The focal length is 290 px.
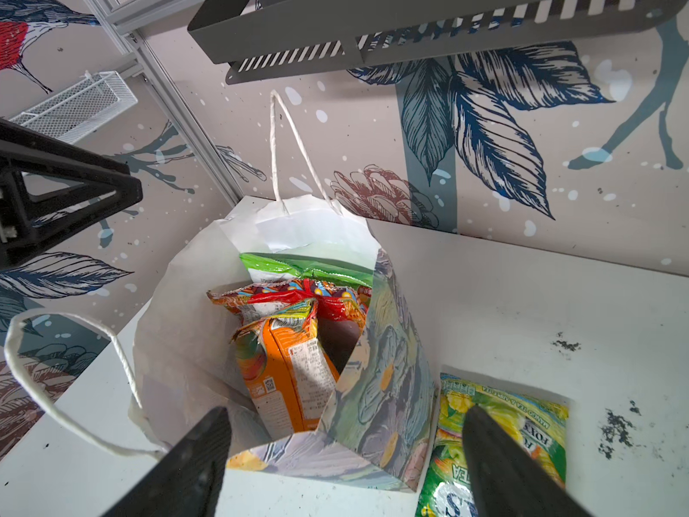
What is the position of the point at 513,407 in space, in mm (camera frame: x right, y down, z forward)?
(188, 153, 322)

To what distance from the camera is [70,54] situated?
53.5 cm

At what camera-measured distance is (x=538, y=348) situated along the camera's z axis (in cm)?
37.6

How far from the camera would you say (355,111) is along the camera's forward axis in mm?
482

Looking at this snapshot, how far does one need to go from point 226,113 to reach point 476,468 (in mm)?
729

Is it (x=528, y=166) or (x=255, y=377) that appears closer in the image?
(x=255, y=377)

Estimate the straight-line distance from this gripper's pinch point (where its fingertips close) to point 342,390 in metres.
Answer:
0.06

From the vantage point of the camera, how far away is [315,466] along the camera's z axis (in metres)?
0.17

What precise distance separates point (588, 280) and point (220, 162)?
2.722 feet

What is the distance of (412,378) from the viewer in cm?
23.8

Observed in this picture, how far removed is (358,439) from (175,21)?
2.251 ft

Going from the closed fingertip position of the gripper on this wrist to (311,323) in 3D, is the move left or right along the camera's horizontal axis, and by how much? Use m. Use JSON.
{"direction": "left", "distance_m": 0.030}

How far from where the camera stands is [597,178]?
1.206 ft

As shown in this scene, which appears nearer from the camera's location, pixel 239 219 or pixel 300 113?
pixel 239 219

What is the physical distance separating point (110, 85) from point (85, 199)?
47.6 centimetres

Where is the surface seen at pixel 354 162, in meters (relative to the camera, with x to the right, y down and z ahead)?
(0.019, -0.174, 0.563)

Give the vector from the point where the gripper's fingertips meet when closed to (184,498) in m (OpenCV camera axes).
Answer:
(-0.040, 0.006, -0.024)

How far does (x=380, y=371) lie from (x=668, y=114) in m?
0.39

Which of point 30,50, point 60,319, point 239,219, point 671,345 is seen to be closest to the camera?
point 239,219

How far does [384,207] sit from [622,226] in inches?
14.46

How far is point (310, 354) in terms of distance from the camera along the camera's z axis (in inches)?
9.82

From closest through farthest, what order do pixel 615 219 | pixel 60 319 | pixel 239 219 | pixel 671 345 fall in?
pixel 239 219
pixel 671 345
pixel 615 219
pixel 60 319

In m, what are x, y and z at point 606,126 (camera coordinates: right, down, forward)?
(0.299, -0.140, 0.327)

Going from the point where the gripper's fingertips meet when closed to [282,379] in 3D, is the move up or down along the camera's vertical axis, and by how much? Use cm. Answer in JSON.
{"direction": "down", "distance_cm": 5.6}

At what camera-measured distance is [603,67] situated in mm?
294

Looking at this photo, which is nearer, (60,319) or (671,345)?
(671,345)

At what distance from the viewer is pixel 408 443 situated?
9.44 inches
